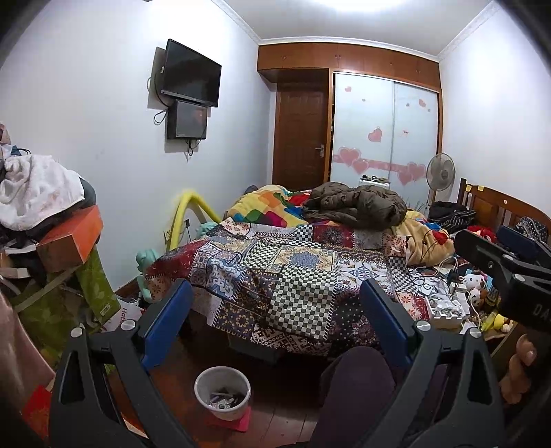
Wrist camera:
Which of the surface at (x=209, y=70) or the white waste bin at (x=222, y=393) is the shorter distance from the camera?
the white waste bin at (x=222, y=393)

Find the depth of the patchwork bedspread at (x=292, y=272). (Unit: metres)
roughly 0.714 m

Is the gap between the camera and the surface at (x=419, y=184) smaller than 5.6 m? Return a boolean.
true

